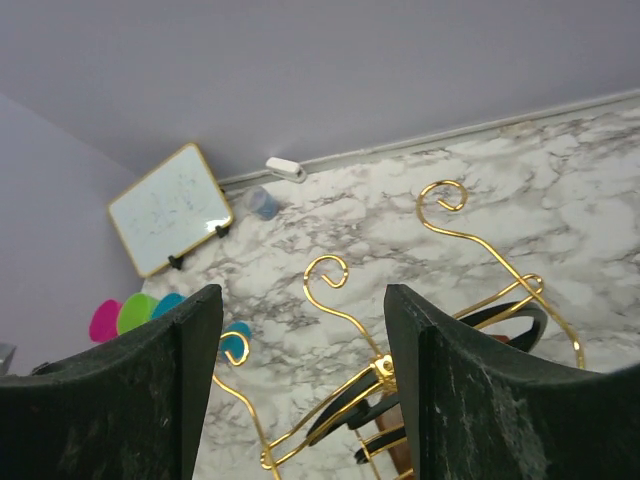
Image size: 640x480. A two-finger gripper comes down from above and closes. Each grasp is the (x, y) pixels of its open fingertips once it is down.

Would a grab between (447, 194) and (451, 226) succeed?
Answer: Yes

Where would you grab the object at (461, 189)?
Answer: [[441, 195], [445, 226]]

